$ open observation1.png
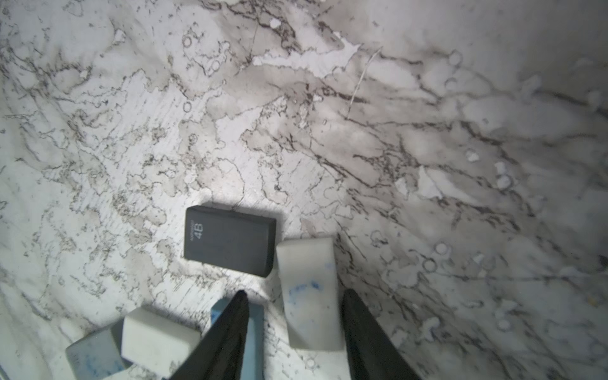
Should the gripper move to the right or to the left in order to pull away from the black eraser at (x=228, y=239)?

right

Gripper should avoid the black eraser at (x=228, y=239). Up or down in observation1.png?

down

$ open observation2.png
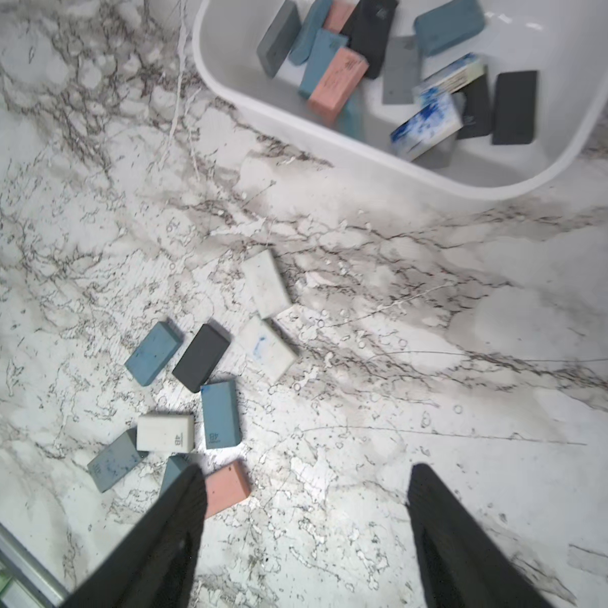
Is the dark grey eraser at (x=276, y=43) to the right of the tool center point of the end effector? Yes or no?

no

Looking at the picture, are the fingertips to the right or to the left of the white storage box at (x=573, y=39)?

left

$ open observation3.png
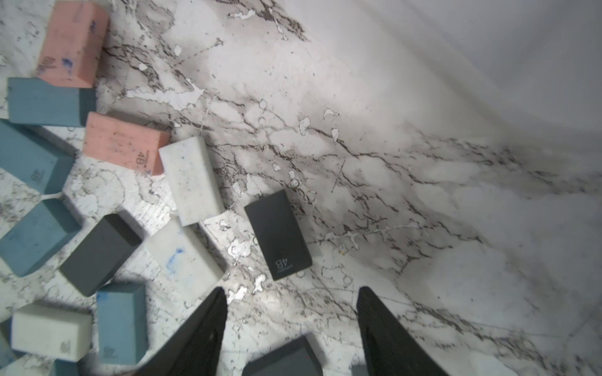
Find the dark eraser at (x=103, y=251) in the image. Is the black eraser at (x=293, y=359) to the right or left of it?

right

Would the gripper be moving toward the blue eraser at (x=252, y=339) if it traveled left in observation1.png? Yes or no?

yes

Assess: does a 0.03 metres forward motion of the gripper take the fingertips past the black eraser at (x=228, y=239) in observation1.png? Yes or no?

yes

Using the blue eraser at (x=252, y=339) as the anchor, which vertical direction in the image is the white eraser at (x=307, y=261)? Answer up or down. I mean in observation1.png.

up

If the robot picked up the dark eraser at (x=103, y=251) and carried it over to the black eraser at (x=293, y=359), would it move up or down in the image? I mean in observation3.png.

down

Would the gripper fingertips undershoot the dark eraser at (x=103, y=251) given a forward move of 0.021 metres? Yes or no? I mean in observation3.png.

yes

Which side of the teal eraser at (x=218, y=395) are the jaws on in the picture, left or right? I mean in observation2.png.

right

